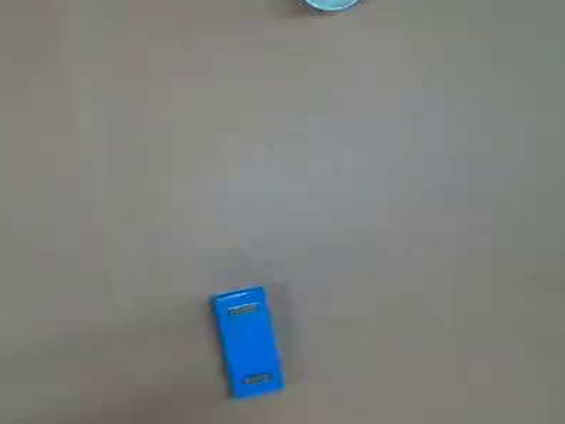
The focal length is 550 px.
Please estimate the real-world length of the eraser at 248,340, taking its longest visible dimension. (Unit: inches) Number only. 4
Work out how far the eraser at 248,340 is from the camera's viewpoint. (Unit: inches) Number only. 22
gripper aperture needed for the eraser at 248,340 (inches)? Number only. 2
